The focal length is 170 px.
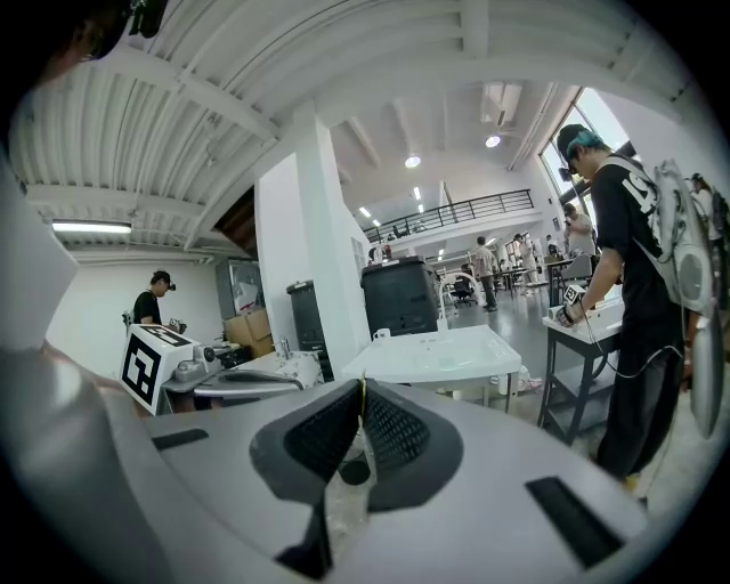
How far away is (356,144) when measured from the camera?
13.936ft

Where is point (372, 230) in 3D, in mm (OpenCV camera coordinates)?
(275, -2459, 6537)

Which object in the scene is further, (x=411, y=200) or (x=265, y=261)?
(x=411, y=200)

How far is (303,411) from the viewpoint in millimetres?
62

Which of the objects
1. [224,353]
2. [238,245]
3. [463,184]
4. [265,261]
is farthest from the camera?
[463,184]

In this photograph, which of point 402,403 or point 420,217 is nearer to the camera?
point 402,403

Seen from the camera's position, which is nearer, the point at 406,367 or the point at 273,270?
the point at 406,367

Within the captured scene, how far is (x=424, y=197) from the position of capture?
5.755m

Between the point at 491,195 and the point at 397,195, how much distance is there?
11.136 feet

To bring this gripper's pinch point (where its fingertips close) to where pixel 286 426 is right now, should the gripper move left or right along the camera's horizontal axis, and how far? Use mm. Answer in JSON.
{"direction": "left", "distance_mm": 21}

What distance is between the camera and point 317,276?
3.329 ft

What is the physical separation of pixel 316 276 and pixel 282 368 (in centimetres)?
60.2

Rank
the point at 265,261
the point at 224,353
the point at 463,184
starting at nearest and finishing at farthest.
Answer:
the point at 224,353 < the point at 265,261 < the point at 463,184

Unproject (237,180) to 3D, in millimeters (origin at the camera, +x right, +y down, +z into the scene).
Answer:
(-1415, -1251, 1448)

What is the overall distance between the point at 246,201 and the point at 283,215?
834mm

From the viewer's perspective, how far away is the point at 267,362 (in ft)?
3.581

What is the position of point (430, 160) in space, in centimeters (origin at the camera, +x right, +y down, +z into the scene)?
(234.2, -479.4, 506.9)

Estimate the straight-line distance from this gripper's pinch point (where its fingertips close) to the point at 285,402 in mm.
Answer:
49

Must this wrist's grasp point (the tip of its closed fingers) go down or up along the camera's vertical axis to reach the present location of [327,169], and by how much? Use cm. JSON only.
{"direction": "up", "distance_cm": 89.7}

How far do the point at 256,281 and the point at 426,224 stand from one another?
5868 mm

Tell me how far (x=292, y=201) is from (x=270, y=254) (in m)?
0.822

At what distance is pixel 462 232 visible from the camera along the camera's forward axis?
537.6 centimetres

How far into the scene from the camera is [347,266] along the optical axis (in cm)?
103.2

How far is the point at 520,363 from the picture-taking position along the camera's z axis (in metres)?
0.437

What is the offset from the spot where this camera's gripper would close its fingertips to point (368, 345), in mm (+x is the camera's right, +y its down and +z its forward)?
(29, 258, 905)

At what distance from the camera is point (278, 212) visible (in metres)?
1.710

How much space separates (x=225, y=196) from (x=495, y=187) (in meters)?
7.516
